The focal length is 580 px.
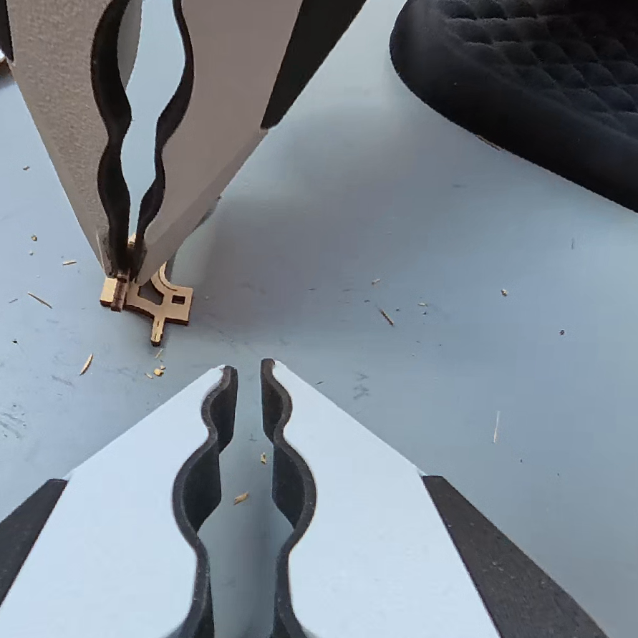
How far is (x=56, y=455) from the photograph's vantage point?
0.503ft

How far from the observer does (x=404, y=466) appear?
9.7 centimetres

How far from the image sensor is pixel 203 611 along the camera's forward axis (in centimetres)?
6.7

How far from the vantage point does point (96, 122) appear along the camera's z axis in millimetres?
145

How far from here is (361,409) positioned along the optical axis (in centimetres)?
18.5

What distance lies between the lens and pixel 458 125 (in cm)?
27.3
